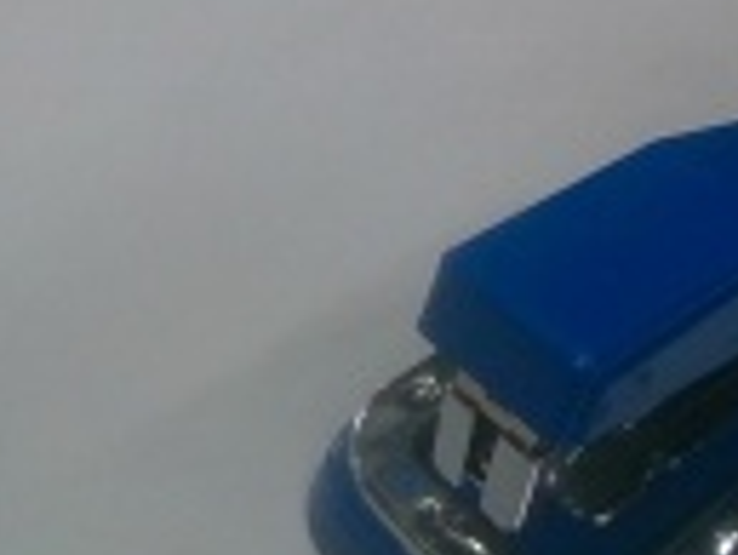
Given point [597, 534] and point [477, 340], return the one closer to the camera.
Point [477, 340] sits closer.

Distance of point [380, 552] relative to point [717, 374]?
Close to 5.3 cm.

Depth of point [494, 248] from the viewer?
About 14.4 cm from the camera.

